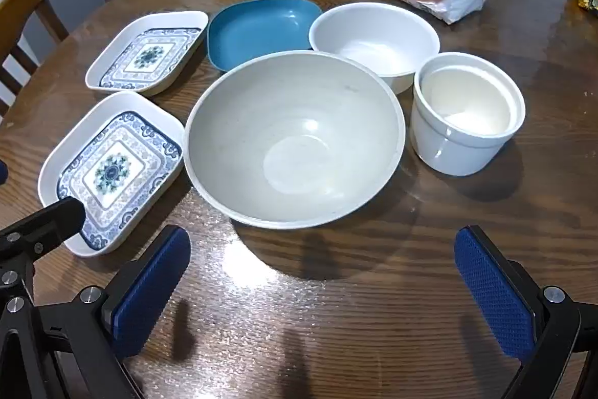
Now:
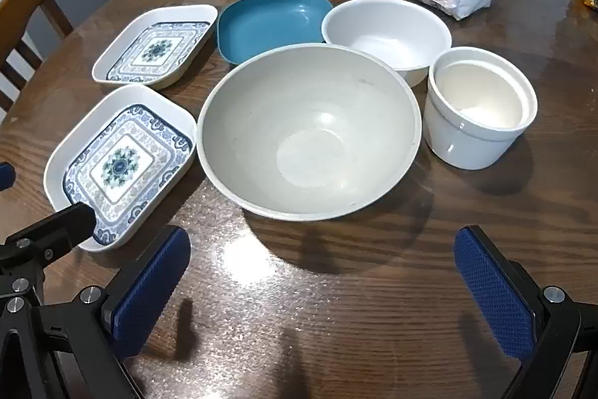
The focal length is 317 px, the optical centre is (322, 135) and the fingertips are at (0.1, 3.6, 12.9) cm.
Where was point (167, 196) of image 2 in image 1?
[156, 202]
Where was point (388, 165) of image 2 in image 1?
[372, 172]
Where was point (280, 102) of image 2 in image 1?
[266, 109]
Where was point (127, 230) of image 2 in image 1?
[118, 235]
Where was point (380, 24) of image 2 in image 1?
[368, 29]
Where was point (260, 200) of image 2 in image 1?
[245, 208]
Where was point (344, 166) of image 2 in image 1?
[329, 172]
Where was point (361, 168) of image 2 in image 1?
[346, 174]
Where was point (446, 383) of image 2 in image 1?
[430, 389]
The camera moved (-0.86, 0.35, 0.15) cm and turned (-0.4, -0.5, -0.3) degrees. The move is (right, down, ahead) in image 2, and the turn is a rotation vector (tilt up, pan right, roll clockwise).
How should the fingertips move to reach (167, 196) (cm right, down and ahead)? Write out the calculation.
In image 1: (156, 202)
Lens distortion: too large to triangulate
Depth by eye ≈ 22.3 cm
Right of the camera ≈ -12.2 cm
Down from the camera ≈ 4.7 cm
Offset = (right, down, depth) - fingertips = (-12.2, 4.7, 22.3) - (0.1, 3.6, 12.9) = (-12.3, 1.1, 9.4) cm
Between the fingers? no
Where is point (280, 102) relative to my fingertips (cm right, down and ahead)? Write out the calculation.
In image 1: (266, 109)
Lens distortion: too large to triangulate
Depth by eye ≈ 24.2 cm
Right of the camera = (x - centre x) * depth / focal length = (280 - 322) * 24.2 / 317 = -3.2 cm
Down from the camera = (y - centre y) * depth / focal length = (102 - 135) * 24.2 / 317 = -2.5 cm
Offset = (right, down, depth) - fingertips = (-3.2, -2.5, 24.2) - (0.1, 3.6, 12.9) = (-3.3, -6.1, 11.3) cm
Between the fingers? no
